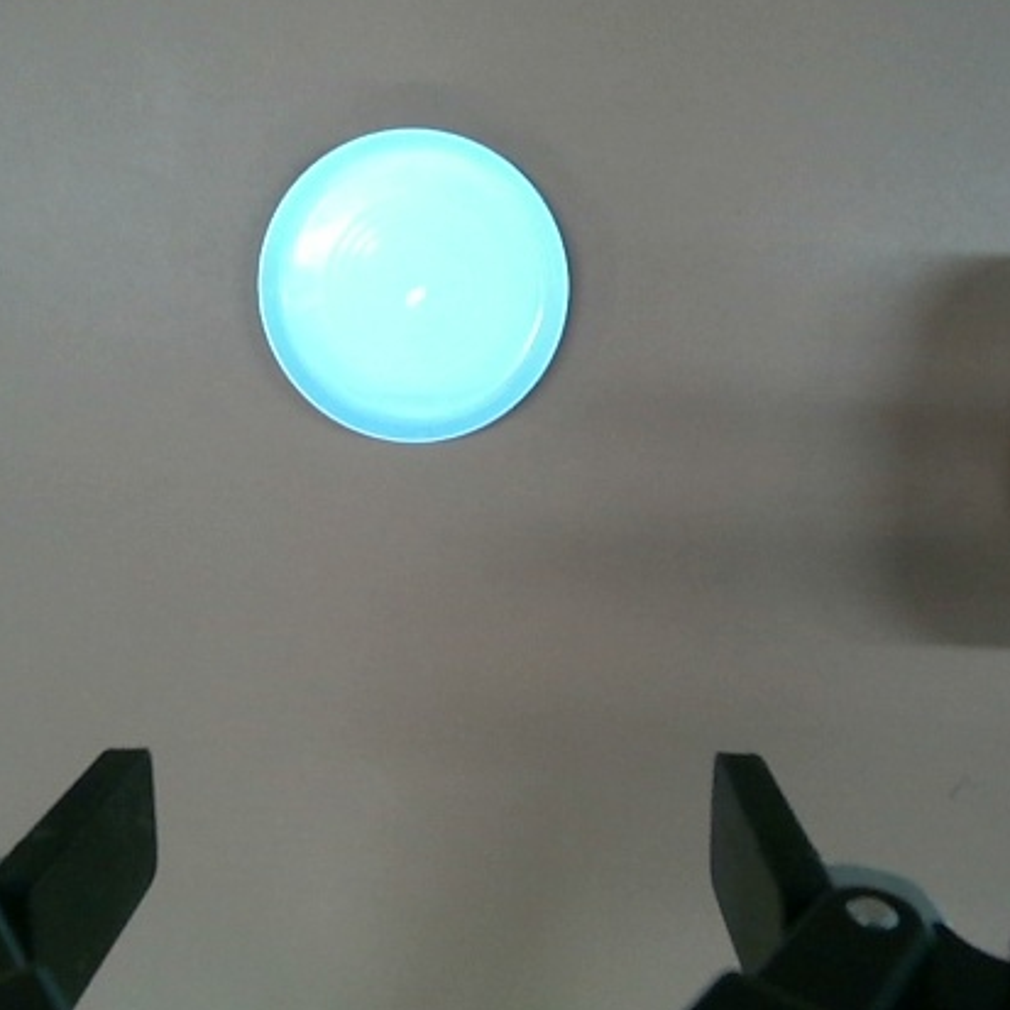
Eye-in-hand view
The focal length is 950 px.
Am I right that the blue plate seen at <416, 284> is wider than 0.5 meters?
No.
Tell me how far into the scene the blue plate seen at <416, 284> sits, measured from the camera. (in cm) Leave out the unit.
58.2
